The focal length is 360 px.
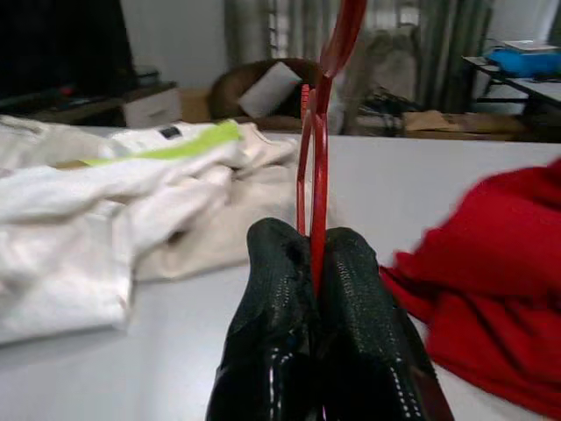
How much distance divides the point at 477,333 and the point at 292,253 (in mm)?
226

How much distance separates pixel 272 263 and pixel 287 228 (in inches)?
0.62

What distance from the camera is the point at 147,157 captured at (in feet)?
1.420

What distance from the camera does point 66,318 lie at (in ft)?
0.929

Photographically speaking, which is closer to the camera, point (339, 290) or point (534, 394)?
point (339, 290)

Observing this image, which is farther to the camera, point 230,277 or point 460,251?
point 230,277

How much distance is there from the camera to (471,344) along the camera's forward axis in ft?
0.782

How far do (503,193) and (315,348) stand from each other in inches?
12.19

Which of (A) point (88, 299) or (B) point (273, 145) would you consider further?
(B) point (273, 145)

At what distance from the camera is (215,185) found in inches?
16.20

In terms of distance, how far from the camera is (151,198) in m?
0.361

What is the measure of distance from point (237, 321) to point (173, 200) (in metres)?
0.323

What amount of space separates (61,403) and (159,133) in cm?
36.7

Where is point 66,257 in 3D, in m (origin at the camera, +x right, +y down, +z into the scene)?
(-0.185, 0.043, 0.310)

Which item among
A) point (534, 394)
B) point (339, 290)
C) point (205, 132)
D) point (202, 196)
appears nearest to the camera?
point (339, 290)

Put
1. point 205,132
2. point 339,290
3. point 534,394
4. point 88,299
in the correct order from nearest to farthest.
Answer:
point 339,290 < point 534,394 < point 88,299 < point 205,132

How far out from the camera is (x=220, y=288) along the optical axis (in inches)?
12.87

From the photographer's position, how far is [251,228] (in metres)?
0.092

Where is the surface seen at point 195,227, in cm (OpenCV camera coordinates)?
(-9.0, 2.1, 38.4)

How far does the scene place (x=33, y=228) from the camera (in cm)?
31.1

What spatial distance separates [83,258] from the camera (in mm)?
316

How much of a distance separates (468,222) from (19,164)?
1.802 feet

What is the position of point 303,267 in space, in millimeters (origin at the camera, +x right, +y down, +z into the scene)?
(5, 12, 72)
